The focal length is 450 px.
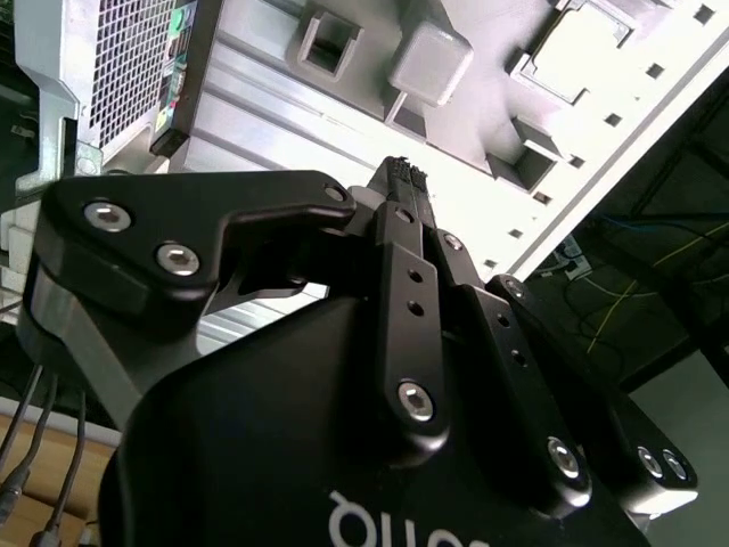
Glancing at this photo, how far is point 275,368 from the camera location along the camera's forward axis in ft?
0.24

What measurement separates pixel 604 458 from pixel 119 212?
107 millimetres

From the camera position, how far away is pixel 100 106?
0.723ft

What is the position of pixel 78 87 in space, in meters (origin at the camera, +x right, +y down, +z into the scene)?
(-0.122, -0.079, 0.191)

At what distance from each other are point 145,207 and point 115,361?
0.091 feet

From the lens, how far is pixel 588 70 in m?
0.30

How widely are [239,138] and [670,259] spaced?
57.60 inches

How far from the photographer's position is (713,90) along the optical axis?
107.5cm

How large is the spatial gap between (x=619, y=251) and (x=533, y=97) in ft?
4.00

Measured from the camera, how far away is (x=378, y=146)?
0.37 metres

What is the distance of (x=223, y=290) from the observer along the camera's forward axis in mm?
99

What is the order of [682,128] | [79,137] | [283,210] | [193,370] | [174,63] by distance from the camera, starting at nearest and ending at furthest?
[193,370] < [283,210] < [79,137] < [174,63] < [682,128]

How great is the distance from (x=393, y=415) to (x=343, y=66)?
270mm

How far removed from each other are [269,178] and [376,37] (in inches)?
9.75

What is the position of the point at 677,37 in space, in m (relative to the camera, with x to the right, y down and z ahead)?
(0.216, -0.161, 0.306)

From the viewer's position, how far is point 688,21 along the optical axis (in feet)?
0.98

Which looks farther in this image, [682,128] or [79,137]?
[682,128]

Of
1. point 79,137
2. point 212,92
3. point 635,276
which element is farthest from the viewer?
point 635,276

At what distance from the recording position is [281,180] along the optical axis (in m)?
0.11

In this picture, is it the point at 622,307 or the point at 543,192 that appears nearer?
the point at 543,192

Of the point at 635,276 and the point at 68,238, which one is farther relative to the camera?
the point at 635,276

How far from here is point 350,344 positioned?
8.5 cm

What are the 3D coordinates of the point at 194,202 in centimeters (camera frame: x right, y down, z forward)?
(-3.3, -1.4, 8.9)
